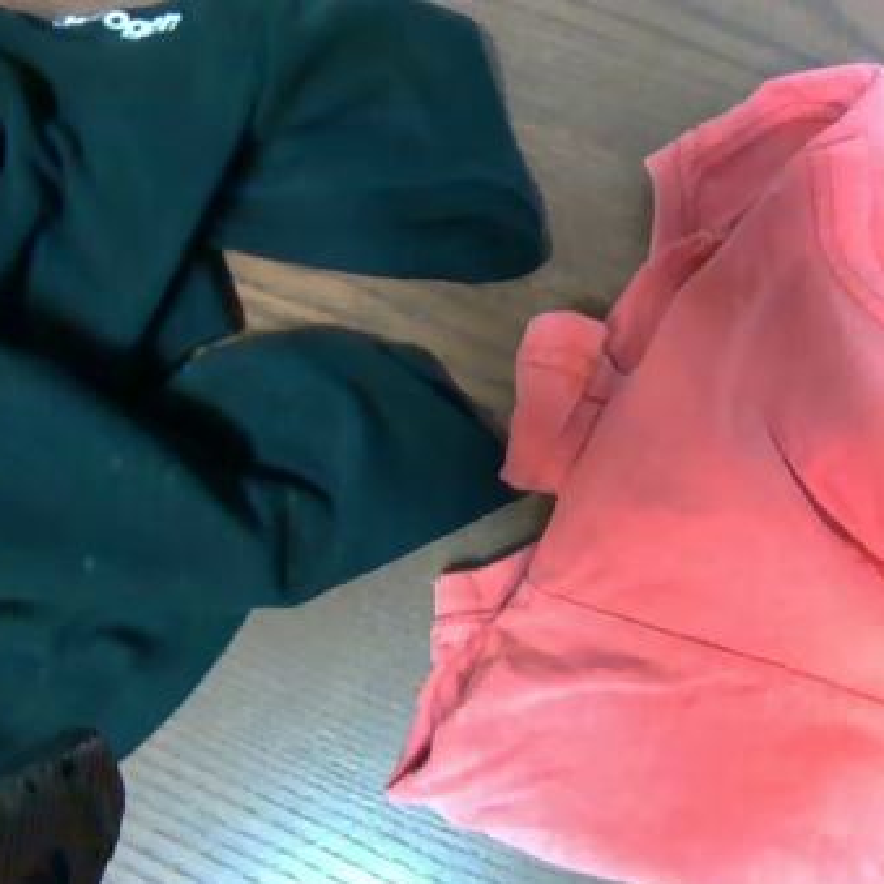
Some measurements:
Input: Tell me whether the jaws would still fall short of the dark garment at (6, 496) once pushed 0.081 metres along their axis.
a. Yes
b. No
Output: a
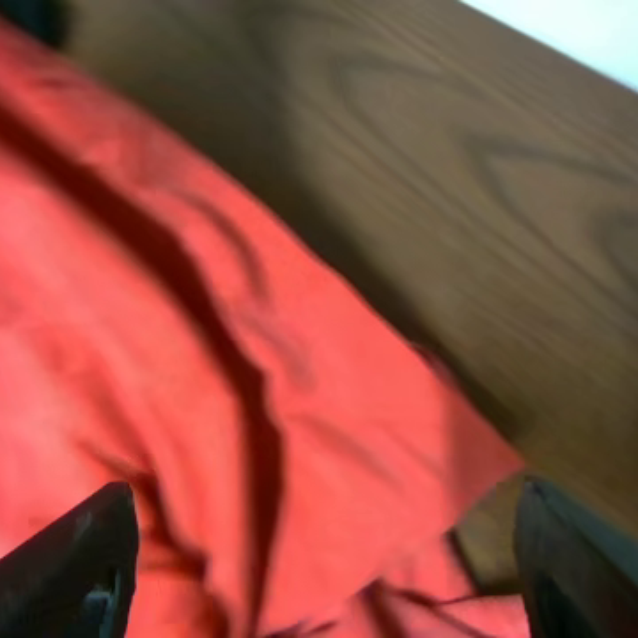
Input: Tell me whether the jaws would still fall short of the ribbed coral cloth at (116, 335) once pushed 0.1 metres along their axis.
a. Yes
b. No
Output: a
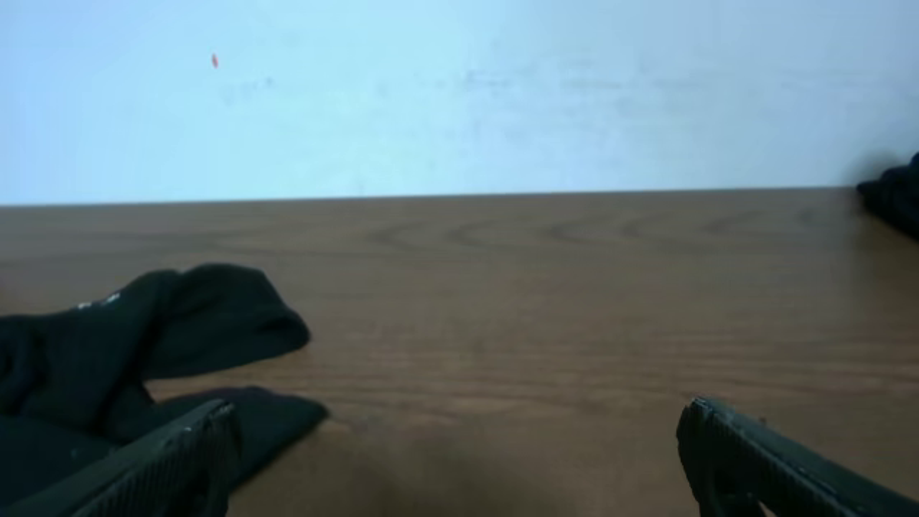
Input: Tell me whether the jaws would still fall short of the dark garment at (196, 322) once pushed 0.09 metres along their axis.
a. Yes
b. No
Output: a
